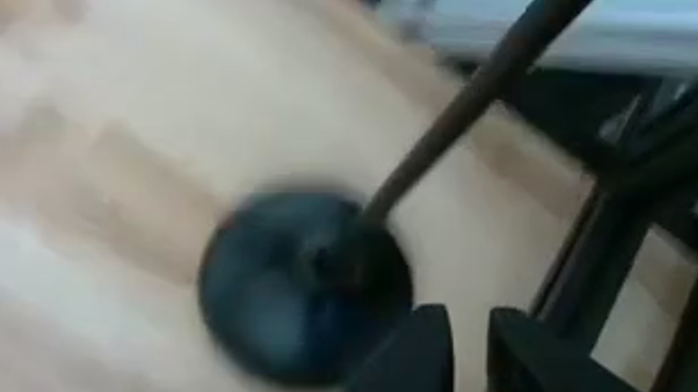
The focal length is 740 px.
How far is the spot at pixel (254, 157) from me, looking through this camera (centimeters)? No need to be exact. 27 centimeters
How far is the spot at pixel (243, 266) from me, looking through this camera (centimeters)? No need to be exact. 26 centimeters
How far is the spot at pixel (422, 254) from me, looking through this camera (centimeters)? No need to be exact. 28 centimeters
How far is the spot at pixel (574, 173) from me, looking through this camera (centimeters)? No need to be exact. 30 centimeters
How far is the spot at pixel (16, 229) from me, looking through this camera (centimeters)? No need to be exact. 24 centimeters
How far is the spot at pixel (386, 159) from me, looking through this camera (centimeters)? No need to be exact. 29 centimeters
